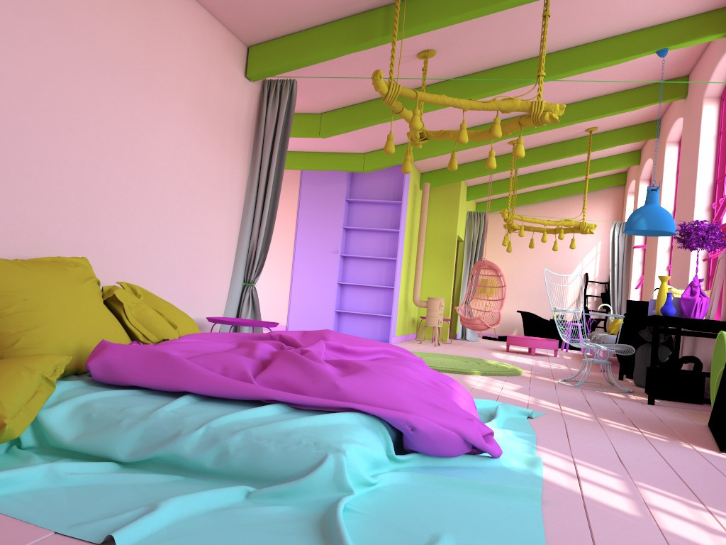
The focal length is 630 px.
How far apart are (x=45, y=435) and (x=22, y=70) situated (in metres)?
2.04

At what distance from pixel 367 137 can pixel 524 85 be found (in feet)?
8.30

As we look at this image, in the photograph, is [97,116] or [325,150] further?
[325,150]

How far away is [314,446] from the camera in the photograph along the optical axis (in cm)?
230

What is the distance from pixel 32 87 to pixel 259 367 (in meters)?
2.03

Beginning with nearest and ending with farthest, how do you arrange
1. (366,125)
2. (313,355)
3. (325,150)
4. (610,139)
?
(313,355), (366,125), (325,150), (610,139)

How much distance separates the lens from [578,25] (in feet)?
21.2

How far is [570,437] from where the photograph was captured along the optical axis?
385 cm

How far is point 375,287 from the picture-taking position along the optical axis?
34.8 feet

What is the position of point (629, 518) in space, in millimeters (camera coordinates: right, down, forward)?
(1006, 901, 2377)

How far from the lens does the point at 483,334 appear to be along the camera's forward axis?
15207 mm

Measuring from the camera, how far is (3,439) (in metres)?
2.22

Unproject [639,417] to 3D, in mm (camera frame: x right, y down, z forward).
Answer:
(2152, 1073, 4899)

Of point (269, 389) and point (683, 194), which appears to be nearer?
point (269, 389)

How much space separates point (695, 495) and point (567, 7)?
4.85m

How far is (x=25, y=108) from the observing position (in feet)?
11.3

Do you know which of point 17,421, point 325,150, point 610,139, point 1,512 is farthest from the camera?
point 610,139

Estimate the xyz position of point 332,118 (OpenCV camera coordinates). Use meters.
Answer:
(-0.38, -1.97, 7.70)

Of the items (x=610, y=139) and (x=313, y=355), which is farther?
(x=610, y=139)

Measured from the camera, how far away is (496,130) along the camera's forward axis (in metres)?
5.28

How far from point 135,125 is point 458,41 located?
353 cm

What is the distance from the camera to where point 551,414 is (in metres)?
4.67

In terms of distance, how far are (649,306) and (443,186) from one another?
6103mm
